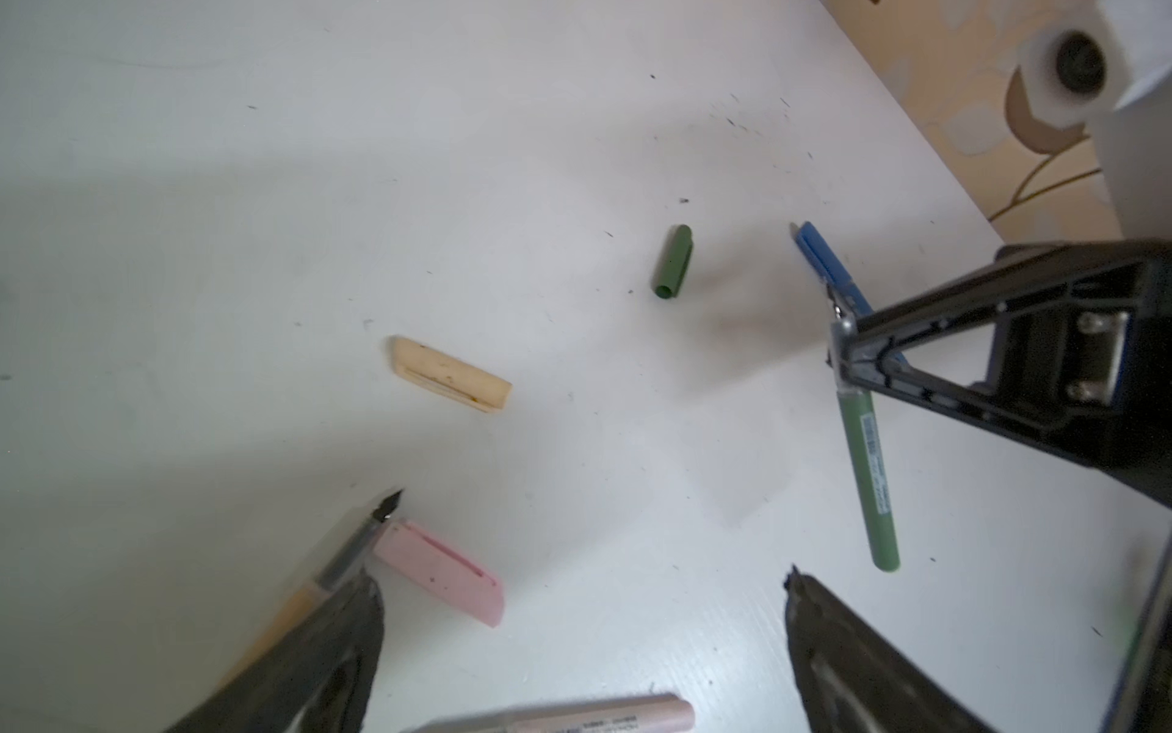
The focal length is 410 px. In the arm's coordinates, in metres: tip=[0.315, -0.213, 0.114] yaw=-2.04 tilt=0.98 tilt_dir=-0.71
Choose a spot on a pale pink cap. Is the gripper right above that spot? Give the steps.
Pale pink cap: pixel (444, 575)
Where the gripper would land: (505, 598)
Error right in the picture ≈ -0.026 m
Error up in the picture ≈ 0.008 m
Picture right, in the arm's axes = (cos(yaw), sin(yaw)) = (cos(-2.04), sin(-2.04)) = (-0.452, -0.892)
Picture up, in the arm's axes = (-sin(yaw), cos(yaw)) = (0.892, -0.452)
Move = error right × picture right + error up × picture up = -0.026 × (-0.452, -0.892) + 0.008 × (0.892, -0.452) = (0.019, 0.020) m
Target = tip + move = (0.315, -0.213) + (0.019, 0.020) = (0.334, -0.193) m
Distance to move = √(0.019² + 0.020²) = 0.028 m
Lined up (within 0.02 m)? 0.028 ≥ 0.02, so no
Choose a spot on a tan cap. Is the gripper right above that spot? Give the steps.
Tan cap: pixel (450, 374)
Where the gripper would land: (505, 598)
Error right in the picture ≈ -0.035 m
Error up in the picture ≈ 0.089 m
Picture right, in the arm's axes = (cos(yaw), sin(yaw)) = (cos(-2.04), sin(-2.04)) = (-0.452, -0.892)
Picture up, in the arm's axes = (-sin(yaw), cos(yaw)) = (0.892, -0.452)
Move = error right × picture right + error up × picture up = -0.035 × (-0.452, -0.892) + 0.089 × (0.892, -0.452) = (0.095, -0.009) m
Target = tip + move = (0.315, -0.213) + (0.095, -0.009) = (0.410, -0.222) m
Distance to move = √(0.095² + (-0.009)²) = 0.095 m
Lined up (within 0.02 m)? 0.095 ≥ 0.02, so no
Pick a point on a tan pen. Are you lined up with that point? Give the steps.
Tan pen: pixel (354, 539)
Where the gripper would land: (505, 598)
Error right in the picture ≈ -0.062 m
Error up in the picture ≈ 0.020 m
Picture right, in the arm's axes = (cos(yaw), sin(yaw)) = (cos(-2.04), sin(-2.04)) = (-0.452, -0.892)
Picture up, in the arm's axes = (-sin(yaw), cos(yaw)) = (0.892, -0.452)
Move = error right × picture right + error up × picture up = -0.062 × (-0.452, -0.892) + 0.020 × (0.892, -0.452) = (0.046, 0.046) m
Target = tip + move = (0.315, -0.213) + (0.046, 0.046) = (0.361, -0.167) m
Distance to move = √(0.046² + 0.046²) = 0.065 m
Lined up (within 0.02 m)? 0.065 ≥ 0.02, so no
